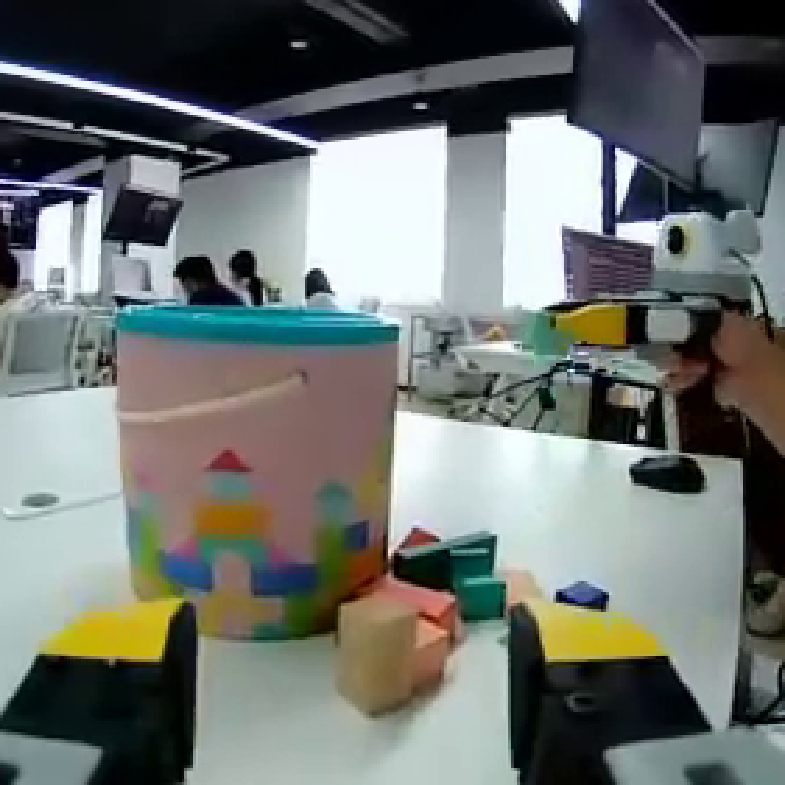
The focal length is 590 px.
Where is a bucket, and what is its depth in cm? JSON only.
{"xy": [258, 412], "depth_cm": 32.3}
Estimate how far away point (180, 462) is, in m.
0.33
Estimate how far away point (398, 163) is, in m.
5.41
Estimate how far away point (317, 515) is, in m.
0.34
